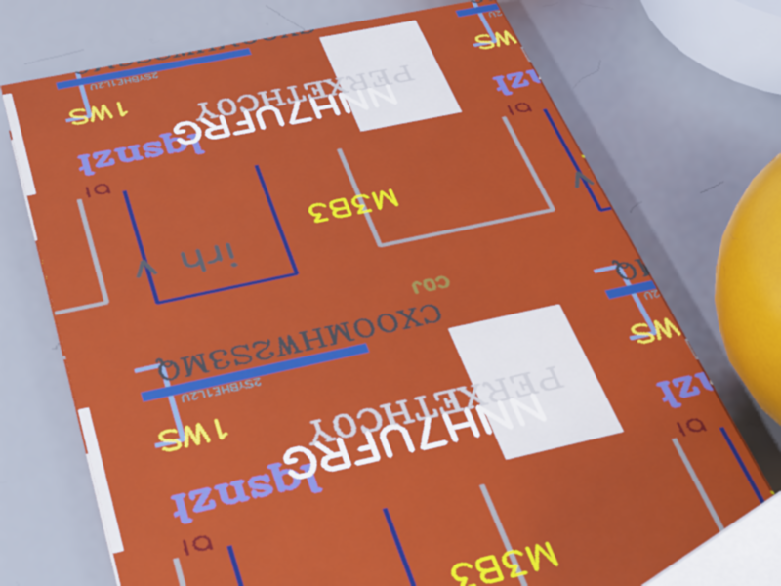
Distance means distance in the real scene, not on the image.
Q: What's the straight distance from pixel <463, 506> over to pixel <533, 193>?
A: 9.1 cm
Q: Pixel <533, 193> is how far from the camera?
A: 40.8 cm
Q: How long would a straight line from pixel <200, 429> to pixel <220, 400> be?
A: 0.8 cm
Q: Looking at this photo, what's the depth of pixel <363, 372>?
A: 37.0 cm
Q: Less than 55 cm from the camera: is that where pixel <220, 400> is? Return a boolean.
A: true
